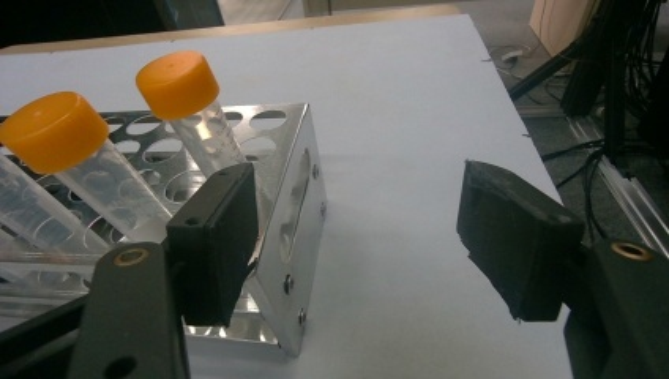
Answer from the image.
From the lens, the spot at column 90, row 171 is about 9.3 centimeters away.
Measured from the camera, the spot at column 447, row 297 is 17.1 centimeters away.
In camera coordinates, the spot at column 584, row 24 has a depth of 136.2 centimeters.
The spot at column 207, row 206 lies at roughly 7.8 centimeters from the camera.
The camera sees the spot at column 646, row 188 at a depth of 105.3 centimeters.
For the spot at column 646, row 171 versus the spot at column 60, row 128, the deeper object is the spot at column 646, row 171.
